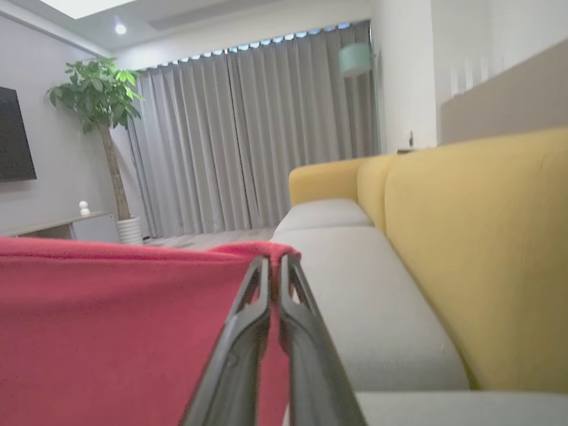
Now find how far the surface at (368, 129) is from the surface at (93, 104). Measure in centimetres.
about 282.7 centimetres
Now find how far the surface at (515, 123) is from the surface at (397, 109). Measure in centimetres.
about 163.6 centimetres
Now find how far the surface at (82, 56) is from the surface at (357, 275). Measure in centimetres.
about 391.5 centimetres
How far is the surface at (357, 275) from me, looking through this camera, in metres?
about 0.845 metres
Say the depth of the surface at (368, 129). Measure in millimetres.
about 3556 millimetres
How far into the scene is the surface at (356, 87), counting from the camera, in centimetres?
about 351.8 centimetres
